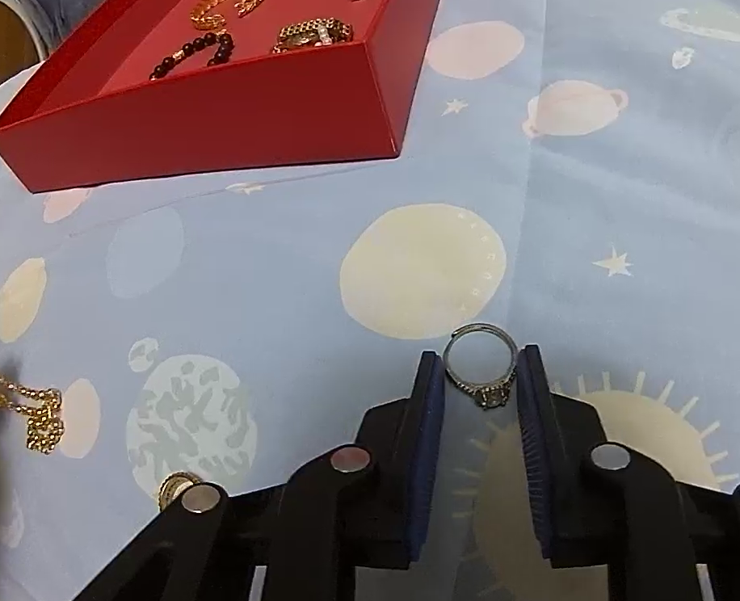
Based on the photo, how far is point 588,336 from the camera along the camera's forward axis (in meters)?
0.123

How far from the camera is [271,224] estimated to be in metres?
0.176

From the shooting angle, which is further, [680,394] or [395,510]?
[680,394]

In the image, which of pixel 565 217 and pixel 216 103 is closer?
pixel 565 217

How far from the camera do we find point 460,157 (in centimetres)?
16.8

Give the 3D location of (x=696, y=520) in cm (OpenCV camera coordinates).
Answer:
(5.0, 3.8, 6.2)

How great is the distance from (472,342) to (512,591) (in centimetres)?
6.7

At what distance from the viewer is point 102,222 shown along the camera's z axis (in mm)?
210

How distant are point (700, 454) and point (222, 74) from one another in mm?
183

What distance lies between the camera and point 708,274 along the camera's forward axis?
11.9 cm

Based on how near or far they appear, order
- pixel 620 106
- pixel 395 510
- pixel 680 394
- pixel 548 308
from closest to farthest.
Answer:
pixel 395 510, pixel 680 394, pixel 548 308, pixel 620 106

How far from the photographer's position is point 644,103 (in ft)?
0.504

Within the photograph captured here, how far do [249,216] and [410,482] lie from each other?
128 mm

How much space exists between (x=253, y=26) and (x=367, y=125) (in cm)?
17.4

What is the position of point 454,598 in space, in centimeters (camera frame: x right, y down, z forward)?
(1.6, 7.1, 10.2)

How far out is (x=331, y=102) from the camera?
0.514 feet

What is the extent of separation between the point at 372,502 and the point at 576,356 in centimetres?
7.1

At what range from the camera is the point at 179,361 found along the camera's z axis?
0.158 metres

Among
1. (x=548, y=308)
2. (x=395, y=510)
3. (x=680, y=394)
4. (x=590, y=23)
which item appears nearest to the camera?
(x=395, y=510)

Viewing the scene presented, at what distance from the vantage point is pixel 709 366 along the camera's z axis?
4.23 inches

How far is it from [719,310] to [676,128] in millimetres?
73

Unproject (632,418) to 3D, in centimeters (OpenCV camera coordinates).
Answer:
(6.3, 3.1, 10.9)
